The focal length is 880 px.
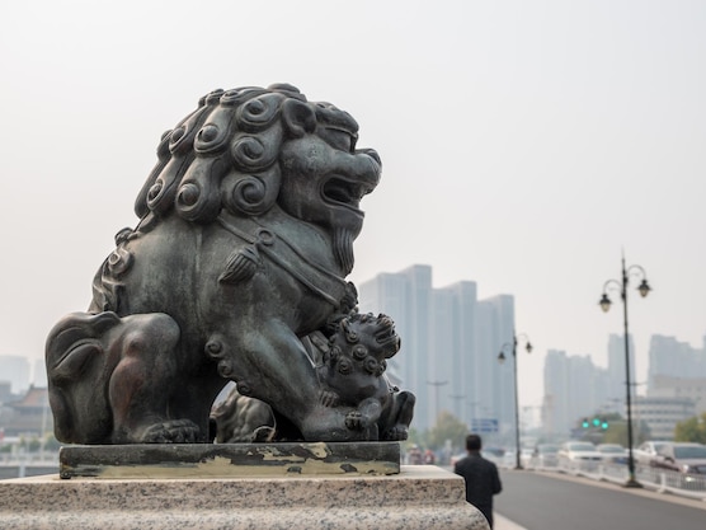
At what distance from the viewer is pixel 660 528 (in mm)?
13363

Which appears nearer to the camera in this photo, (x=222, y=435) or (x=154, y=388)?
(x=154, y=388)

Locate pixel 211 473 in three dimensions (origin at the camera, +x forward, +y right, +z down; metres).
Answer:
(3.14, -0.51, 0.75)

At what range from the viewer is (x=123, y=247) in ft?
12.0

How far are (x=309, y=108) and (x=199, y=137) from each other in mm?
484

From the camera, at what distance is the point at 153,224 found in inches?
142

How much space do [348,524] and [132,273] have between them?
1371 mm

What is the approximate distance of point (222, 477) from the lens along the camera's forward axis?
313 centimetres

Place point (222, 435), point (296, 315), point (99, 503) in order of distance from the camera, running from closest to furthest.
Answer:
point (99, 503)
point (296, 315)
point (222, 435)

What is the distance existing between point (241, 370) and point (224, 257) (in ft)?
1.46

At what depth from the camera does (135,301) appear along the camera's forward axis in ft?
11.5

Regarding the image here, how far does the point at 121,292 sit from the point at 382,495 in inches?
53.0

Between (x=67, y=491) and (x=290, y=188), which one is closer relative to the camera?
(x=67, y=491)

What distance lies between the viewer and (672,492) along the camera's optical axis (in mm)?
20218

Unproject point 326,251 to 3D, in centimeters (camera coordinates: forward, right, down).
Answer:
(363, -11, -6)

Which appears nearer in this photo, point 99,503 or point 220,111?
point 99,503

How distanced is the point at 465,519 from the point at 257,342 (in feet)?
3.38

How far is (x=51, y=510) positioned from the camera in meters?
2.95

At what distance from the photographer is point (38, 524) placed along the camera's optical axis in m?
2.88

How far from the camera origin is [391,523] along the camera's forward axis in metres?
2.89

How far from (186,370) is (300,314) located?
1.68ft

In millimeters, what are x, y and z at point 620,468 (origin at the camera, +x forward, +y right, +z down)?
(24733, 7563, 5749)

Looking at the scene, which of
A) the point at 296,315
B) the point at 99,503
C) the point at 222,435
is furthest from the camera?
the point at 222,435
